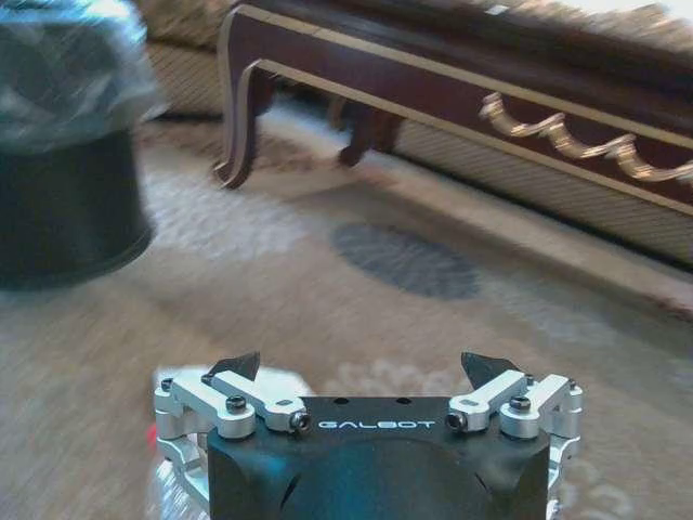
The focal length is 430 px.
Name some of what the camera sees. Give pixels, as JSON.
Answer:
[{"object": "red cap", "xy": [149, 436]}, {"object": "bin", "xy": [66, 185]}]

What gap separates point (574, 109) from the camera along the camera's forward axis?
0.694 metres

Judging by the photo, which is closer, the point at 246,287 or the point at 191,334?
the point at 191,334

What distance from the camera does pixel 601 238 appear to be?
5.896ft

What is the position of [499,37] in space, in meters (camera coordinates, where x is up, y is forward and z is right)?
(0.375, 0.700, 0.264)

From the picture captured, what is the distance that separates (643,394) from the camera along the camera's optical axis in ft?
2.447

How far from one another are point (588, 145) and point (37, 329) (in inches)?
33.20

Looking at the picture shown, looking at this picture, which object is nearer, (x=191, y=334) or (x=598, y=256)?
(x=191, y=334)

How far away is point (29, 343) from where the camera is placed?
47.0 cm

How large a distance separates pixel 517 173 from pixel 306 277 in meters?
1.408

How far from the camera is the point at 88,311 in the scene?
545mm

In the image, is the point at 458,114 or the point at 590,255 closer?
the point at 458,114

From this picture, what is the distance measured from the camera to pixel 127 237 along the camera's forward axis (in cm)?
51.7

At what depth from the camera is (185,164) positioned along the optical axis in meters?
1.160

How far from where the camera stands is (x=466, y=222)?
1.426m

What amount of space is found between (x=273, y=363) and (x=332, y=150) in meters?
1.445

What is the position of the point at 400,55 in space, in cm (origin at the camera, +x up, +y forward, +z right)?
(38.8, 79.2, 11.1)

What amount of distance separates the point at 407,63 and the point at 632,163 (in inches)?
16.64
